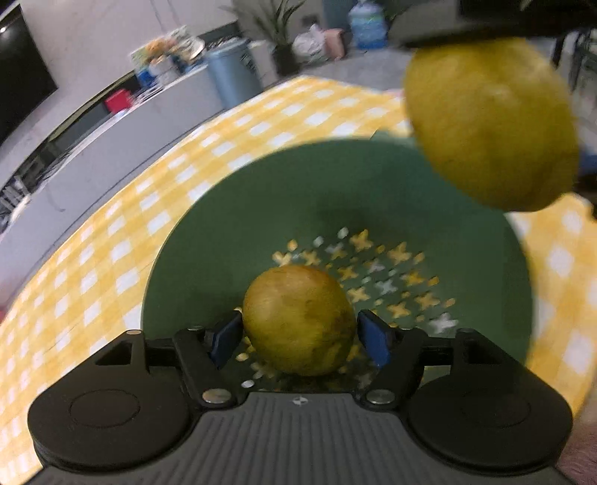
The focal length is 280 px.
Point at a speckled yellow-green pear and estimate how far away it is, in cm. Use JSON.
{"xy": [299, 319], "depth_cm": 11.7}
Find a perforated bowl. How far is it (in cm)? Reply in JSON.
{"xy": [209, 239], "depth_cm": 17.7}
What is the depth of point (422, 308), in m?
0.170
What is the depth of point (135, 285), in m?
0.252
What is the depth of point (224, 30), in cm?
136.9
